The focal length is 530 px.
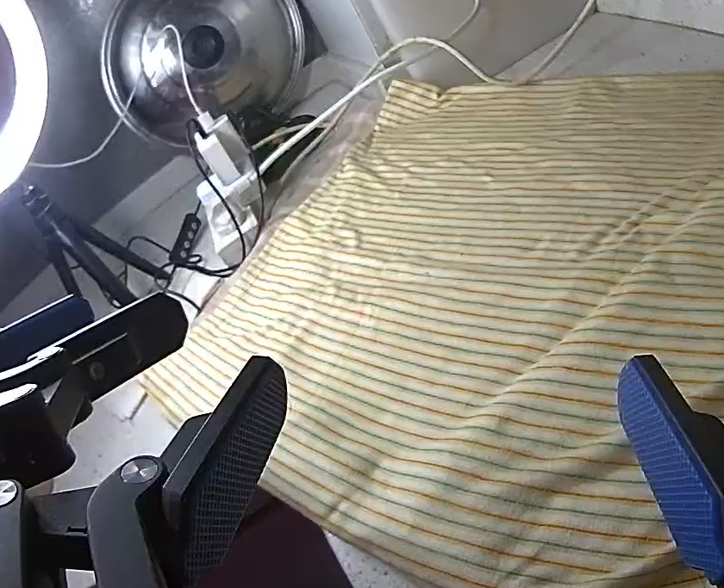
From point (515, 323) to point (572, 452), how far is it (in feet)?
0.34

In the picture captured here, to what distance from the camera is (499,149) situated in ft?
1.45

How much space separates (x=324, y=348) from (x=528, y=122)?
0.887 ft

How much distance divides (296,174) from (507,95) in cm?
25.4

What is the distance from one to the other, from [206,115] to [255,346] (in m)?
0.28

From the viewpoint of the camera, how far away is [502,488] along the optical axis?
23.5cm

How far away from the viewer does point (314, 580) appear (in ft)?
0.93

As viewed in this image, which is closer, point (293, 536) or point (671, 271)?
point (671, 271)

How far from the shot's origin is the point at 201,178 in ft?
2.49

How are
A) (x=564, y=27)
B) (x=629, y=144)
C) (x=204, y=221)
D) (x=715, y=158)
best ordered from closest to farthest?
1. (x=715, y=158)
2. (x=629, y=144)
3. (x=564, y=27)
4. (x=204, y=221)

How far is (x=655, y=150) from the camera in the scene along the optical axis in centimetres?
34.4

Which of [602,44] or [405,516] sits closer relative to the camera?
[405,516]

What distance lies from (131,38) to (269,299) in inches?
18.09

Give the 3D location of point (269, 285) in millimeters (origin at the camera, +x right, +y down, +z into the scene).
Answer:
(-83, -6, 468)

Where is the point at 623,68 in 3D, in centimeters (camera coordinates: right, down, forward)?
(26.1, -22.6, 45.3)

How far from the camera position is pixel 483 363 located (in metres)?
0.30

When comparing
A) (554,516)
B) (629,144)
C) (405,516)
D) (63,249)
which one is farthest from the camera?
(63,249)

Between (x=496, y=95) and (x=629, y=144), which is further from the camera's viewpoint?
(x=496, y=95)

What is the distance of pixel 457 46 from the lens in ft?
1.74

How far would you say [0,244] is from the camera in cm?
70.9

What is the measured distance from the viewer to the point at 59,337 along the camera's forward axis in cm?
20.3

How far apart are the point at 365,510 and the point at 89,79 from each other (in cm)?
68.1

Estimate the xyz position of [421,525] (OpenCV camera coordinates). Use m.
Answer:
(0.025, 0.115, 0.243)
